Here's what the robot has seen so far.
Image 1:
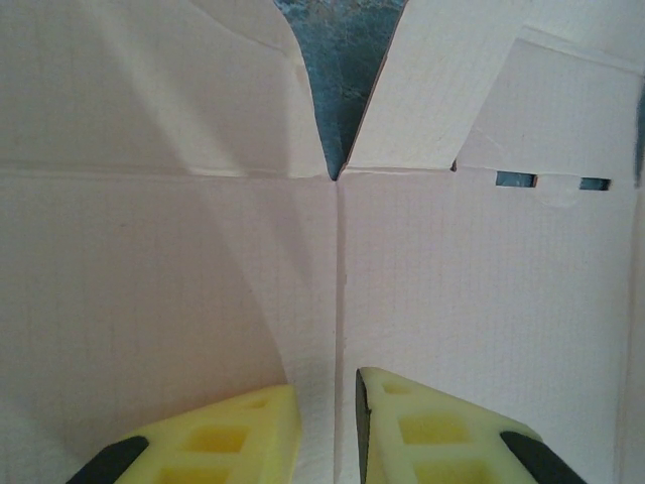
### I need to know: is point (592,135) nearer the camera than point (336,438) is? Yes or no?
no

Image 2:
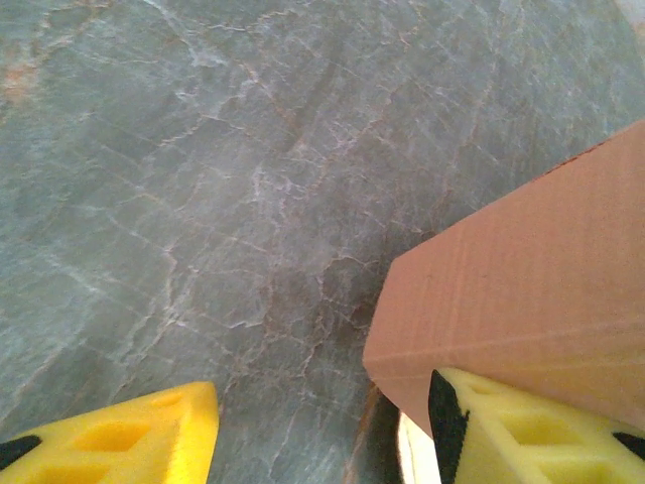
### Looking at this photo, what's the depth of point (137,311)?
The z-distance from the camera to point (137,311) is 0.127 m.

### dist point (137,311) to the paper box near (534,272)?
Straight-line distance, point (137,311) to the paper box near (534,272): 0.114 m.

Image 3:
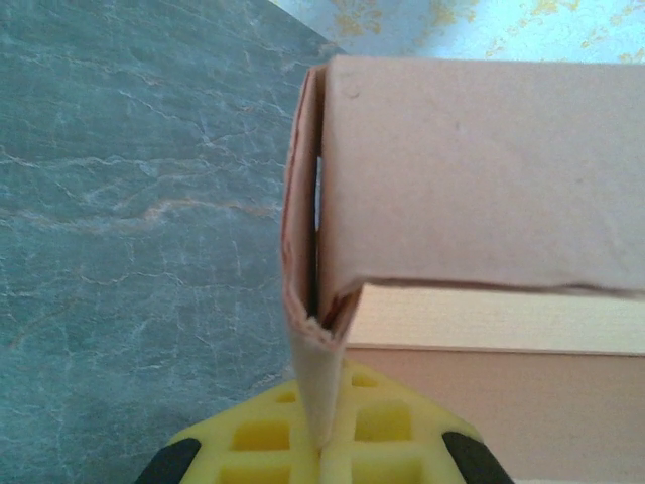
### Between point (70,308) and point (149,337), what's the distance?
Measured point to point, point (70,308) and point (149,337) are 0.036 m apart.

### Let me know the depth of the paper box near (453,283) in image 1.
The camera's distance to the paper box near (453,283) in image 1 comes out to 0.116 m.

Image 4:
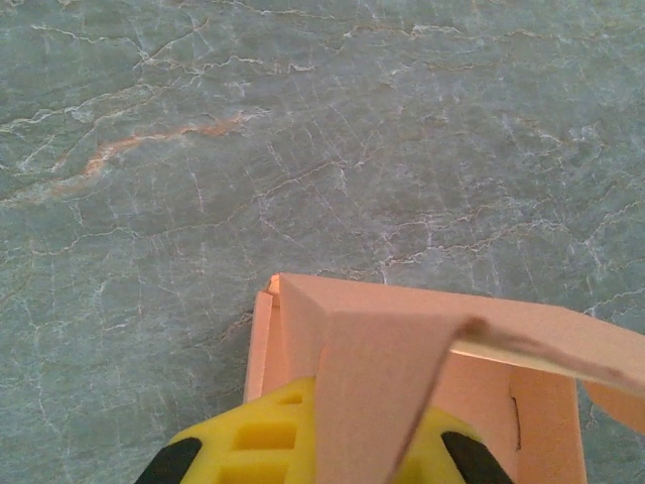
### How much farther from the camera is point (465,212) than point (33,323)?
Relative to the camera, point (465,212) is deeper than point (33,323) by 0.068 m.

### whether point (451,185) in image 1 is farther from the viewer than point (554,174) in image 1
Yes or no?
no

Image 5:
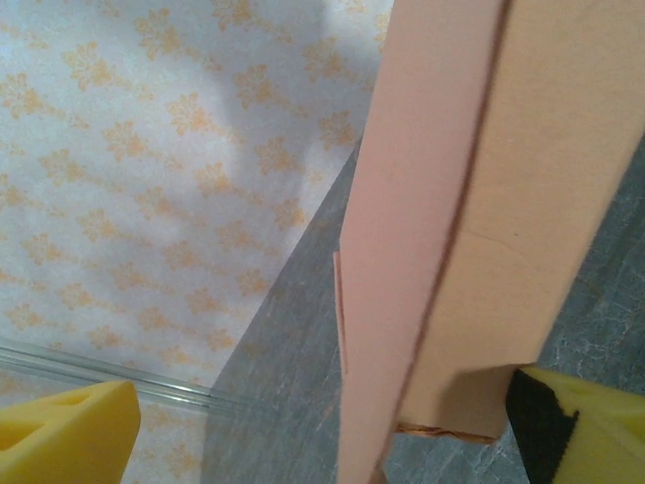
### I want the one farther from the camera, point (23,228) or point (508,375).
Of point (23,228) and point (508,375), the one farther from the camera is point (23,228).

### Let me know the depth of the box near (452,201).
Looking through the camera, the box near (452,201) is about 0.078 m away.

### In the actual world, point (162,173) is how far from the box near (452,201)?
The estimated distance from the box near (452,201) to point (162,173) is 0.541 m.

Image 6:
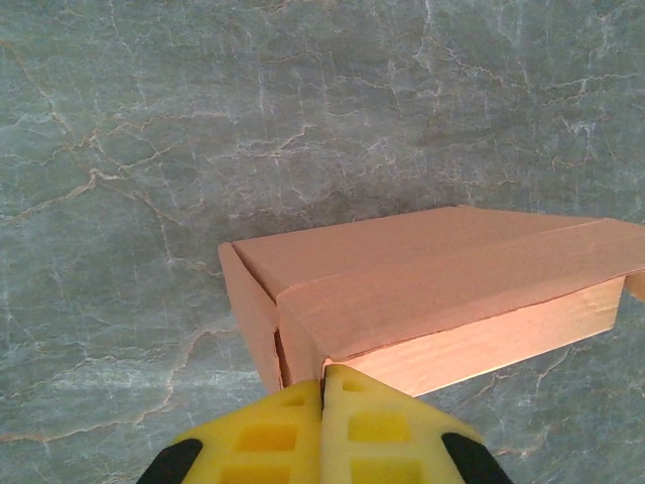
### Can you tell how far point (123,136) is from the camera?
The range from the camera to point (123,136) is 0.186 m.

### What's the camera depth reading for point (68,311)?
Judging by eye, point (68,311) is 0.189 m from the camera.

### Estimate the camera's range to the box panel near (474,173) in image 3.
In camera coordinates, the box panel near (474,173) in image 3 has a depth of 0.049 m.

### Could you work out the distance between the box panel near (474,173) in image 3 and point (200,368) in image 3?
Straight-line distance, the box panel near (474,173) in image 3 to point (200,368) in image 3: 0.173 m.

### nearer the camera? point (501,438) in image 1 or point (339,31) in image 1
Checking point (501,438) in image 1 against point (339,31) in image 1, the one with less depth is point (501,438) in image 1.

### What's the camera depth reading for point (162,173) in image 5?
The depth at point (162,173) in image 5 is 0.553 m.

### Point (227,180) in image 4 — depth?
Point (227,180) in image 4 appears at a camera distance of 0.210 m.

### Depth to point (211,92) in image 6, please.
The distance between the lens and point (211,92) in image 6 is 0.196 m.

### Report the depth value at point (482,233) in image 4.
The z-distance from the camera to point (482,233) in image 4 is 0.239 m.

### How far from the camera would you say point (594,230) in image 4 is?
Point (594,230) in image 4 lies at roughly 0.261 m from the camera.

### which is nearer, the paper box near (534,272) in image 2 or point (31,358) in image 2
Of point (31,358) in image 2 and the paper box near (534,272) in image 2, the one nearer the lens is the paper box near (534,272) in image 2.

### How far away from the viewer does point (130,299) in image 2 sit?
Along the camera's viewing axis, point (130,299) in image 2 is 0.126 m out.

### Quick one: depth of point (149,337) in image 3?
The camera is separated from point (149,337) in image 3 by 0.183 m.

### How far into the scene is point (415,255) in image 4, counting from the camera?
Point (415,255) in image 4 lies at roughly 0.225 m from the camera.

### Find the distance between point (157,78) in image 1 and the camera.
The camera is separated from point (157,78) in image 1 by 0.074 m.

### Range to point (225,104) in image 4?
Along the camera's viewing axis, point (225,104) in image 4 is 0.221 m out.

